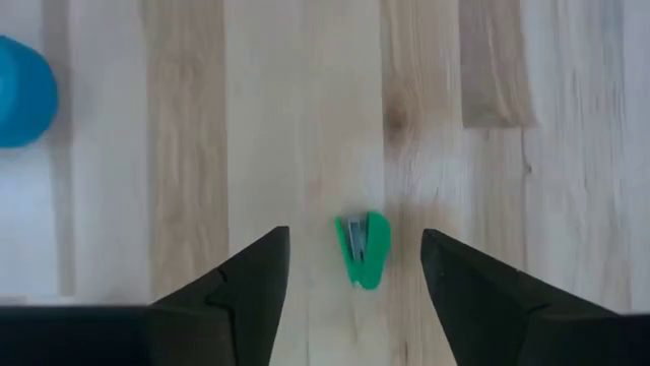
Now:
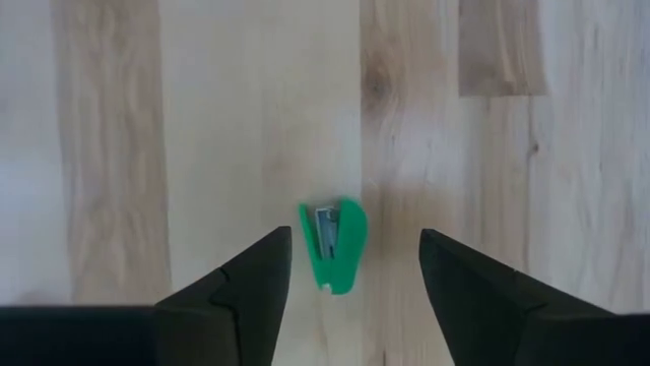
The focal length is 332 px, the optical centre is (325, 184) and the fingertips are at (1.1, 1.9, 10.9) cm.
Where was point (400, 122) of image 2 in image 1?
[416, 149]
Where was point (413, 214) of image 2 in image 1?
[429, 224]
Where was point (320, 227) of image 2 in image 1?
[352, 235]
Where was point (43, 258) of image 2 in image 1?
[128, 262]
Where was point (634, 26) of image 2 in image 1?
[605, 72]
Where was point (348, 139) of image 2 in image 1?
[374, 164]
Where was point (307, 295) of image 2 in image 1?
[340, 291]
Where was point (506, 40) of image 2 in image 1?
[500, 83]
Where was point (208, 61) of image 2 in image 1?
[263, 105]
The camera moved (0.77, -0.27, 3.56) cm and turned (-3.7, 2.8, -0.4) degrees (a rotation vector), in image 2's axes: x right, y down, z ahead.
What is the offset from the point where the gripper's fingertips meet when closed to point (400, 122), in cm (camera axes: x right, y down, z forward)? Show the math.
Same point in image 1: (416, 149)
Lens distortion: small
Without the rotation = (416, 149) rotated by (3.7, -2.8, 0.4) degrees = (400, 128)
Disparity in y = 128 - 122 = 6 px, too small to triangulate
Depth by eye ≈ 14.7 cm
Right of the camera = (x - centre x) * depth / focal length = (400 - 325) * 14.7 / 332 = 3.3 cm
Down from the camera = (y - centre y) * depth / focal length = (122 - 184) * 14.7 / 332 = -2.7 cm
Offset = (right, down, depth) - fingertips = (3.3, -2.7, 14.7) - (1.1, 1.9, 10.9) = (2.2, -4.6, 3.8) cm
Between the fingers? no
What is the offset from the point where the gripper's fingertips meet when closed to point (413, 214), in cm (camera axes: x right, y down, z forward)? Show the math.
Same point in image 1: (429, 224)
Lens distortion: small
Without the rotation = (429, 224) rotated by (3.7, -2.8, 0.4) degrees = (411, 203)
Disparity in y = 203 - 214 = -11 px
Pixels from centre = 203 - 184 = 19 px
Depth = (focal length * move down - pixels from centre * move ahead) / disparity = (332 * (-0.27) - 19 * 3.56) / (-11) = (-89.64 - 67.64) / (-11) = -157.28 / (-11) = 14.3 cm
Right of the camera = (x - centre x) * depth / focal length = (413 - 325) * 14.3 / 332 = 3.8 cm
Down from the camera = (y - centre y) * depth / focal length = (214 - 184) * 14.3 / 332 = 1.3 cm
Offset = (right, down, depth) - fingertips = (3.8, 1.3, 14.3) - (1.1, 1.9, 10.9) = (2.7, -0.6, 3.4) cm
Between the fingers? no
